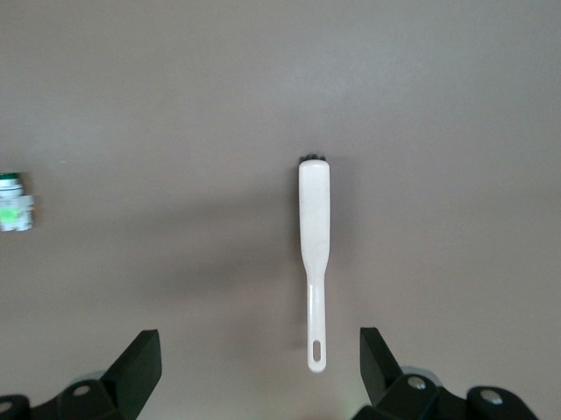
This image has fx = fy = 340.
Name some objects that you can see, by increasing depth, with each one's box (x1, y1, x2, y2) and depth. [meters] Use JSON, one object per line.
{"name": "white brush", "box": [299, 155, 330, 373], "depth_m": 0.425}
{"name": "white bottle", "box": [0, 173, 33, 231], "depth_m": 0.479}

